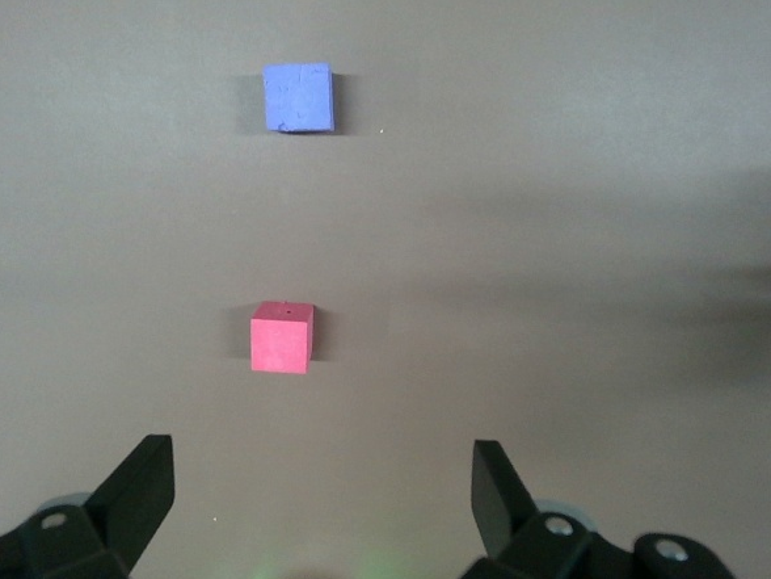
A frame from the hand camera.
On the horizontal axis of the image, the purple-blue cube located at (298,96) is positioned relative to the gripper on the left.
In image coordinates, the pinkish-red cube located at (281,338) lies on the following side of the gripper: left.
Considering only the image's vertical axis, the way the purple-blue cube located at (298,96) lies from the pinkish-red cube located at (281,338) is up.
